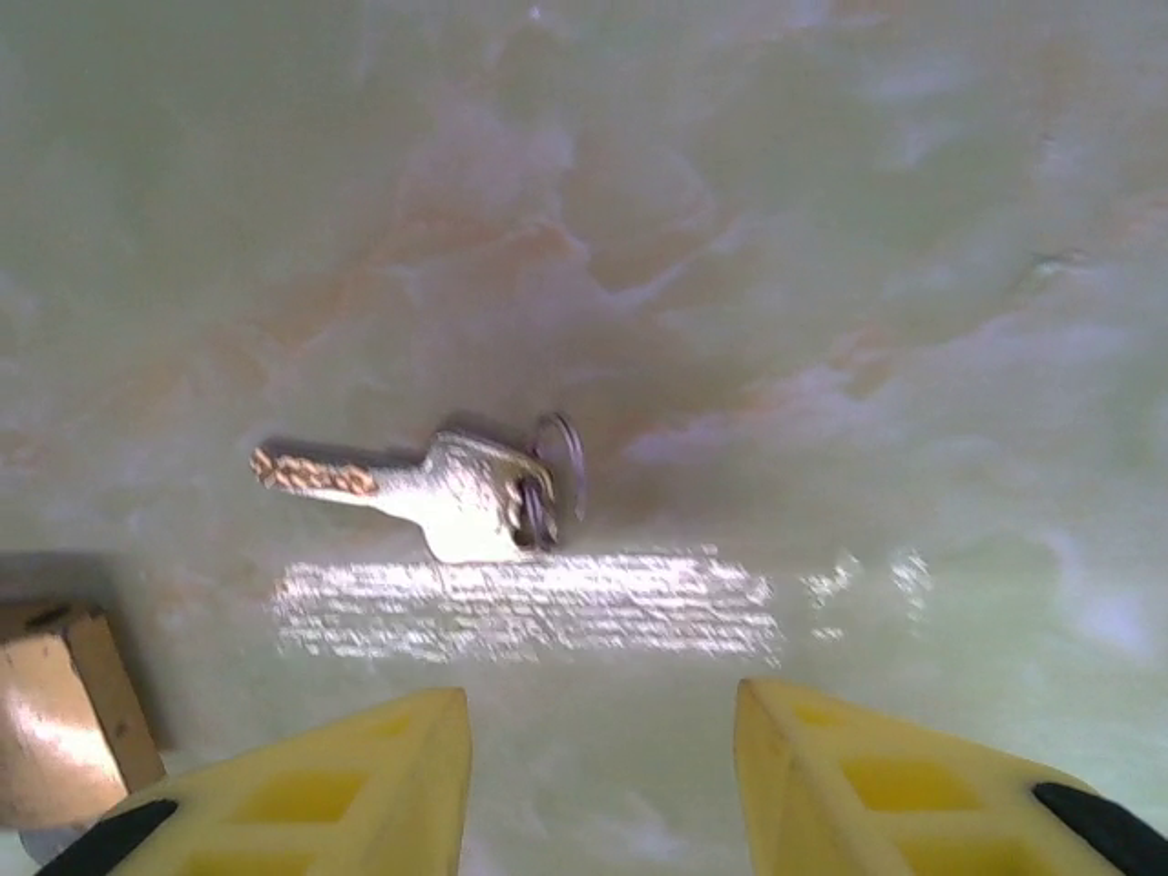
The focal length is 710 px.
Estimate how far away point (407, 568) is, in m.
0.12
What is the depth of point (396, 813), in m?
0.06
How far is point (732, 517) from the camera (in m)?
0.11
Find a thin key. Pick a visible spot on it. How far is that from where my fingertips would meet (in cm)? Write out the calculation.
Where the fingertips would meet: pixel (602, 717), depth ≈ 9.3 cm
Thin key: pixel (460, 493), depth ≈ 11.8 cm
Ahead = object depth - fingertip depth = 11.8 - 9.3 = 2.5 cm
Right of the fingertips ≈ -2.3 cm
Down from the fingertips ≈ -2.7 cm
Straight-line distance = sqrt(ahead^2 + right^2 + down^2) = sqrt(2.5^2 + (-2.3)^2 + (-2.7)^2) = 4.3 cm
